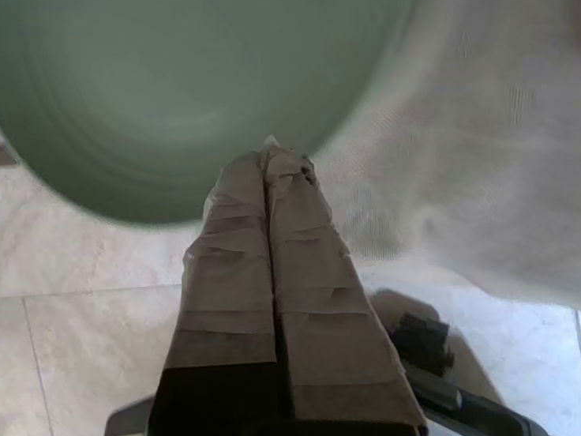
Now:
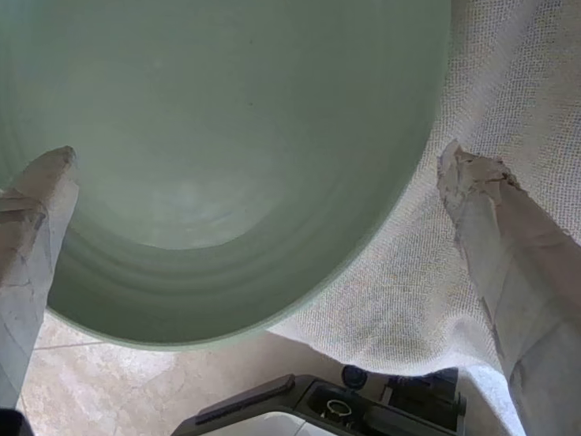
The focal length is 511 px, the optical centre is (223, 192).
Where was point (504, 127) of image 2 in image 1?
[472, 33]
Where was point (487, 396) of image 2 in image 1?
[477, 352]
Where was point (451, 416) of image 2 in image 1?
[438, 365]
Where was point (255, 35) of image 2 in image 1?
out of view
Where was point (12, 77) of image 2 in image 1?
out of view
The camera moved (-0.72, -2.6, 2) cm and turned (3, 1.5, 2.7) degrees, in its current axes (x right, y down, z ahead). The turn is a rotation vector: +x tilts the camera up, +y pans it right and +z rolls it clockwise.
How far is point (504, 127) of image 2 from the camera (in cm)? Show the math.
Same point in image 1: (472, 33)
Lens distortion: small
Without the rotation = (472, 33) rotated by (-3, -1.5, -2.7) degrees = (445, 53)
Shift in y = 53 - 127 = -74 px
Pixels from centre = 53 - 192 = -139 px
Depth = (focal length * move down - pixels from centre * move ahead) / shift = (511 * (-2.6) - (-139) * 2) / (-74) = (-1328.6 - (-278)) / (-74) = -1050.6 / (-74) = 14.2 cm
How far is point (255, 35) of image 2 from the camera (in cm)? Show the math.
Same point in image 1: out of view, so can't triangulate
Depth: about 16.1 cm
